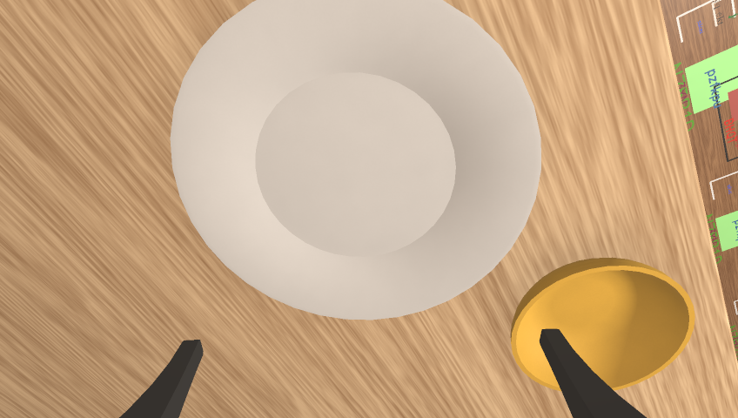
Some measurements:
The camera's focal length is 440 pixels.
<question>Calculate the distance from the spot at pixel x=395, y=144 to the bowl at x=605, y=320. Answer in a sentence.</question>
<answer>The distance of the spot at pixel x=395, y=144 from the bowl at x=605, y=320 is about 18.9 centimetres.</answer>
<question>Compare the depth of the bowl at x=605, y=320 and the plate at x=356, y=152; which is closer to the camera? Answer in a sentence.</question>
<answer>When the bowl at x=605, y=320 and the plate at x=356, y=152 are compared by distance to the camera, the closer is the plate.</answer>
<question>What is the distance between the camera and the spot at pixel x=593, y=270? Answer in a sentence.</question>
<answer>Looking through the camera, the spot at pixel x=593, y=270 is about 24.1 centimetres away.</answer>
<question>Which would the camera see as farther away: the spot at pixel x=497, y=36 or the spot at pixel x=288, y=318? Answer in a sentence.</question>
<answer>Comparing the spot at pixel x=288, y=318 and the spot at pixel x=497, y=36, the more distant object is the spot at pixel x=288, y=318.</answer>
<question>What depth does the camera see the spot at pixel x=460, y=232 at? Answer in a sentence.</question>
<answer>The camera's distance to the spot at pixel x=460, y=232 comes out to 26.0 centimetres.</answer>
